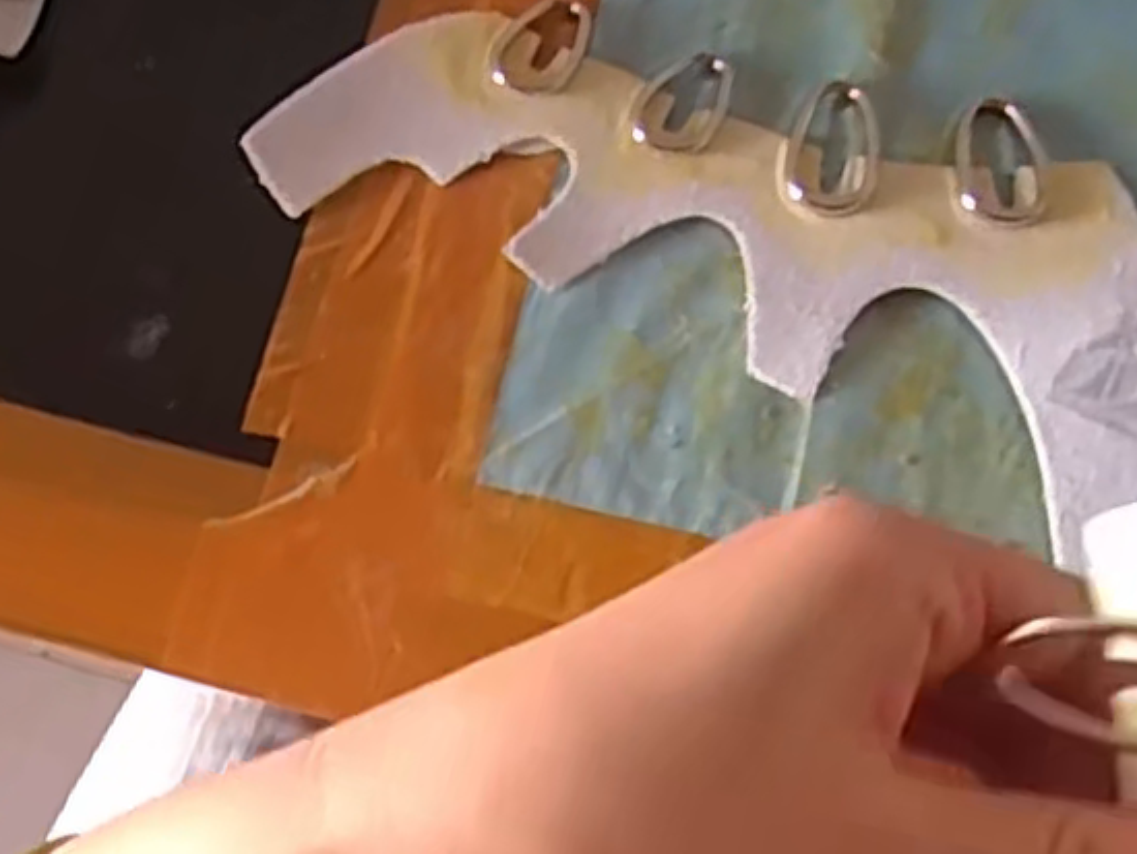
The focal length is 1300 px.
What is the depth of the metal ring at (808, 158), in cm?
28.6
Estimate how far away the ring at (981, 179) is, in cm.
28.6
